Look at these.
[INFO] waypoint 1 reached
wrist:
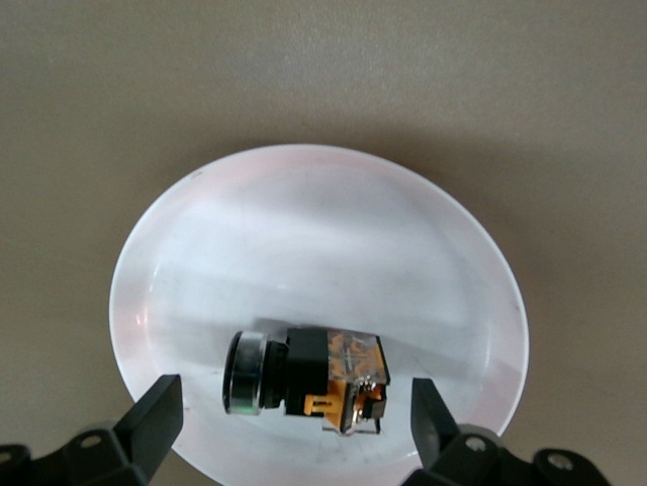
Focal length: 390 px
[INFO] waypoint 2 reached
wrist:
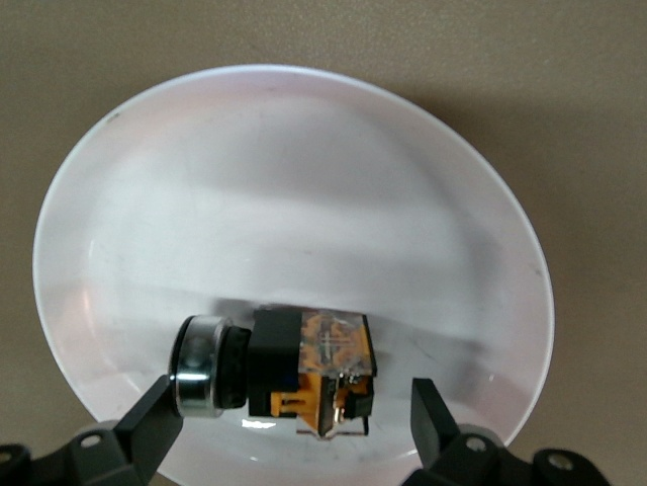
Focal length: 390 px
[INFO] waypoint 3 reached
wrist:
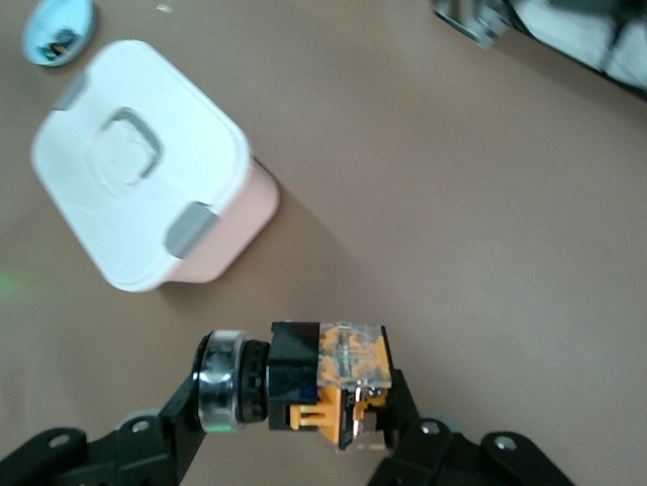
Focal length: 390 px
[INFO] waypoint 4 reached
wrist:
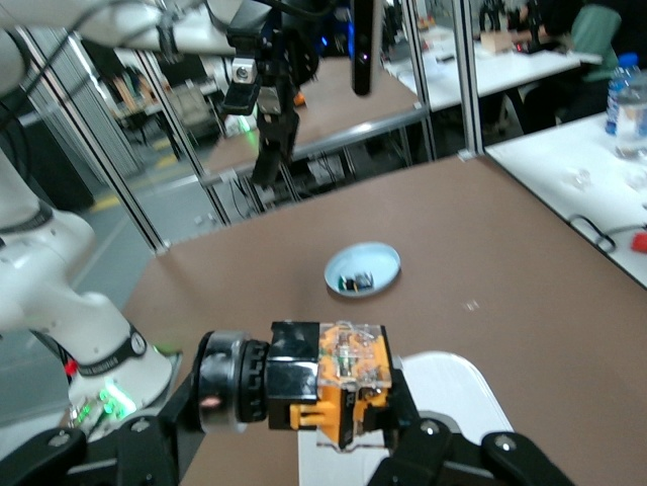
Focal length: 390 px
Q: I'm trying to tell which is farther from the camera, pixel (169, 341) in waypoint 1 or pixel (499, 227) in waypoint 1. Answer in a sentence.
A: Between pixel (169, 341) in waypoint 1 and pixel (499, 227) in waypoint 1, the object deeper in the scene is pixel (169, 341) in waypoint 1.
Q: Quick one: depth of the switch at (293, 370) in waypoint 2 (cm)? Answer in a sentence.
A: The switch at (293, 370) in waypoint 2 appears at a camera distance of 12.3 centimetres.
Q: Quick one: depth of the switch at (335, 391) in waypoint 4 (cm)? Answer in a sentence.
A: In camera coordinates, the switch at (335, 391) in waypoint 4 has a depth of 12.1 centimetres.
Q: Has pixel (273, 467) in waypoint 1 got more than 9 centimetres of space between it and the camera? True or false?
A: True.
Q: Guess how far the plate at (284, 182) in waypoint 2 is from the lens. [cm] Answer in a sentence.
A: The plate at (284, 182) in waypoint 2 sits 13.5 centimetres from the camera.
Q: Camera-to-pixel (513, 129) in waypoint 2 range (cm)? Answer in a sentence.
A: The estimated depth of pixel (513, 129) in waypoint 2 from the camera is 12.1 centimetres.
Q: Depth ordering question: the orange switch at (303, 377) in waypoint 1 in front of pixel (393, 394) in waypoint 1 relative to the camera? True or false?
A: True.
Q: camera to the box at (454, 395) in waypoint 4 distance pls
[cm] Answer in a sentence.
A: Seen from the camera, the box at (454, 395) in waypoint 4 lies at a depth of 45.8 centimetres.
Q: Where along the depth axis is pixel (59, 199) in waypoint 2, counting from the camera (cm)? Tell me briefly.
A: Pixel (59, 199) in waypoint 2 is at a depth of 13.2 centimetres.
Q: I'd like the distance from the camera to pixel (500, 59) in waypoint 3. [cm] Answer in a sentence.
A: From where the picture was taken, pixel (500, 59) in waypoint 3 is about 51.8 centimetres away.
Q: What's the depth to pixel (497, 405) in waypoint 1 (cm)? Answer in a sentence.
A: From where the picture was taken, pixel (497, 405) in waypoint 1 is about 17.0 centimetres away.
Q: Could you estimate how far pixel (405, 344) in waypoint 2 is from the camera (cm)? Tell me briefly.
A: The camera depth at pixel (405, 344) in waypoint 2 is 15.2 centimetres.
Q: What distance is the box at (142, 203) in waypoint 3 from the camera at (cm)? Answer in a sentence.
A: Measured from the camera, the box at (142, 203) in waypoint 3 is 46.7 centimetres away.
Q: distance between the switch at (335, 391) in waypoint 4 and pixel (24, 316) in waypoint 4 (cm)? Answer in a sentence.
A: The segment joining the switch at (335, 391) in waypoint 4 and pixel (24, 316) in waypoint 4 has a length of 68.8 centimetres.
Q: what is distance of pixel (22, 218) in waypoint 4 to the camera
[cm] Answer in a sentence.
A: Pixel (22, 218) in waypoint 4 appears at a camera distance of 62.8 centimetres.
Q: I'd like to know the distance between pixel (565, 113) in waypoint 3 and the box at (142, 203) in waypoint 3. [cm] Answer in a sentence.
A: Going straight from pixel (565, 113) in waypoint 3 to the box at (142, 203) in waypoint 3 covers 52.6 centimetres.
